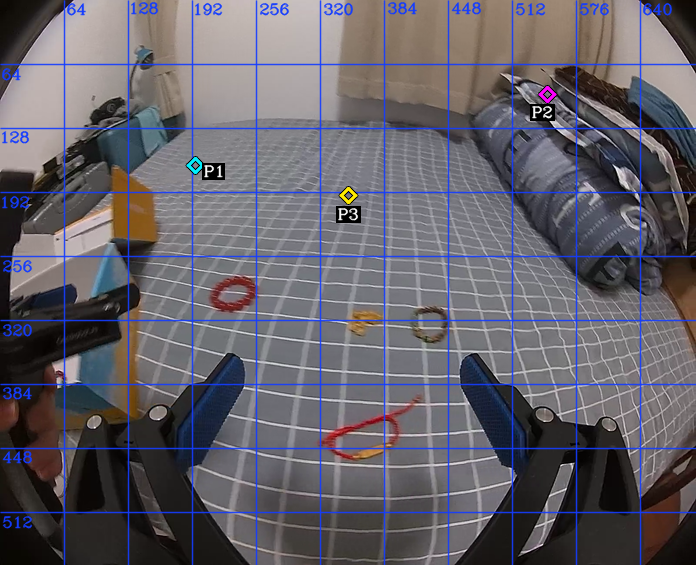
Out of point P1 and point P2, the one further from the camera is point P1.
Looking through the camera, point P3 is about 65 centimeters away.
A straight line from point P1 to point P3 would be 62 centimeters long.
